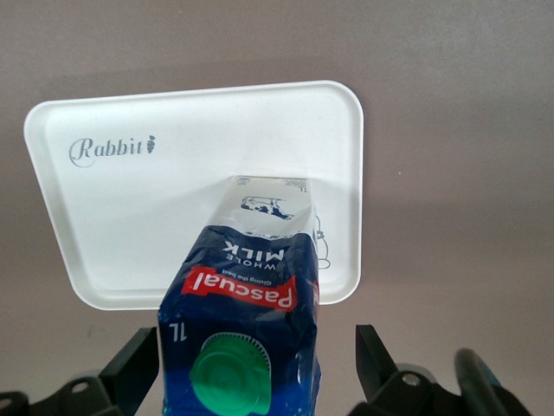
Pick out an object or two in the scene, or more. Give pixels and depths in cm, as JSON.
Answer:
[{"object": "milk", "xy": [247, 286], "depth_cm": 14.6}]

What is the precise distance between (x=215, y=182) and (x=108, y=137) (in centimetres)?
10.7

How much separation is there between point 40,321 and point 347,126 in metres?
0.412

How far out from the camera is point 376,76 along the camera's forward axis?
0.284 meters

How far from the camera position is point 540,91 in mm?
281

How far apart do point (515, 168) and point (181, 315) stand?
32.0 cm

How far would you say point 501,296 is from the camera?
353 millimetres

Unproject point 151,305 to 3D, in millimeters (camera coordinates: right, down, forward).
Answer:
(-142, 107, 371)

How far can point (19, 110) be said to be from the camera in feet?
1.013

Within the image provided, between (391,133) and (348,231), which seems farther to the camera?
(348,231)

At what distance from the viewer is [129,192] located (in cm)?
32.7

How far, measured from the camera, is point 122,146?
0.311m

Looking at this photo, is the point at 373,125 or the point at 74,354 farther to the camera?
the point at 74,354

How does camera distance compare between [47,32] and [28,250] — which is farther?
[28,250]

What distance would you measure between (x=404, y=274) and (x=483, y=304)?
96 mm

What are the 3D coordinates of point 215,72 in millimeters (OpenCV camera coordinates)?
(-56, -119, 289)

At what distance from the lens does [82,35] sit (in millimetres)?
284

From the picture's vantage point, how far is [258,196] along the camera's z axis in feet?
0.846
